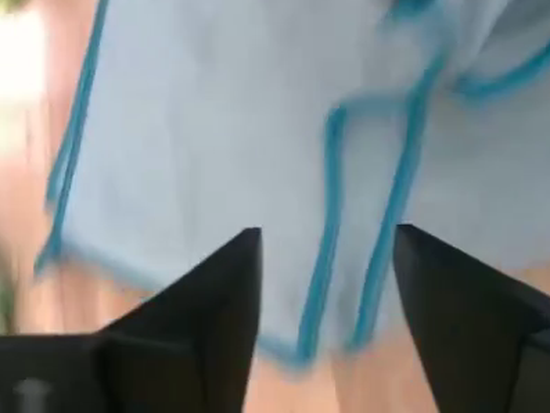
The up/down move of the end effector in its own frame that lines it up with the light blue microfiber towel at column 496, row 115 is 22 millimetres up.
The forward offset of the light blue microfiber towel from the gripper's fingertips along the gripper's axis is 46 millimetres.
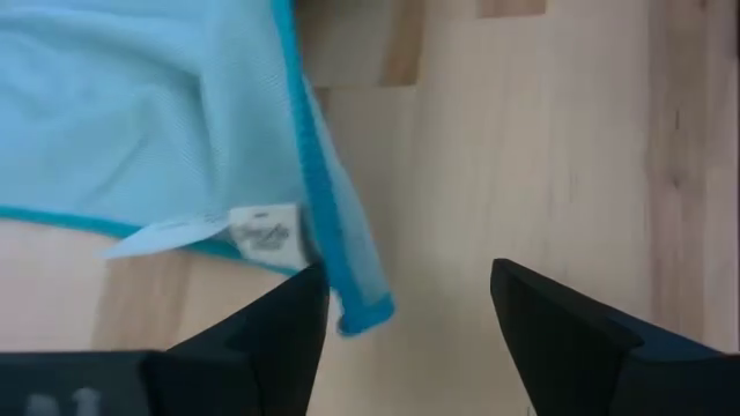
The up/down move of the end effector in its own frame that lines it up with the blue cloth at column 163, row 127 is 34 millimetres up.
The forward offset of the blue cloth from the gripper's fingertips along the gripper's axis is 73 millimetres.
